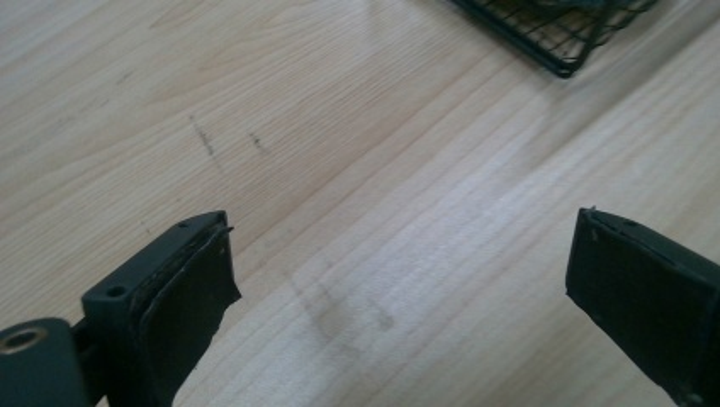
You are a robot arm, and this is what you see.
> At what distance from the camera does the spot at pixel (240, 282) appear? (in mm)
152 millimeters
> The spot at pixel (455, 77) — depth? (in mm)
171 millimeters
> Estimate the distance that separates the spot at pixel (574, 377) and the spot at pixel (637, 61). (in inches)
5.3 inches
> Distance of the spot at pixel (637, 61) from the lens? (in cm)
15.8 centimeters
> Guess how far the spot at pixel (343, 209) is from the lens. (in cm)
15.6 centimeters
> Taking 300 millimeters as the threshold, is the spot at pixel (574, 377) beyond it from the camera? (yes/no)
no
